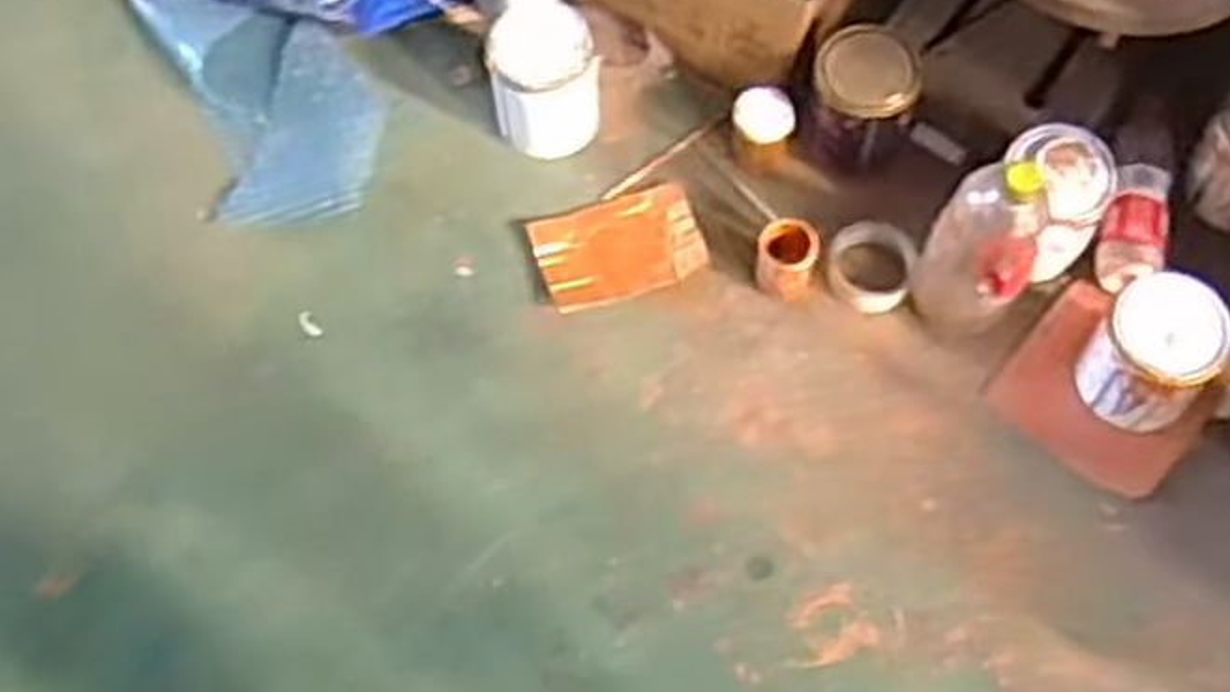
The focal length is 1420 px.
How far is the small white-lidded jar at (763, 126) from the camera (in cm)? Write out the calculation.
Endpoints: (763, 85), (763, 167)
Physical size ≈ 8.3 cm
Apparent size = 167 - 85 = 82 px
Distance = focal length * physical size / apparent size = 1420 * 8.3 / 82 = 143.7 cm
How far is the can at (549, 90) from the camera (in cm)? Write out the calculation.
Endpoints: (544, 3), (544, 161)
Physical size ≈ 16.3 cm
Apparent size = 161 - 3 = 158 px
Distance = focal length * physical size / apparent size = 1420 * 16.3 / 158 = 146.5 cm
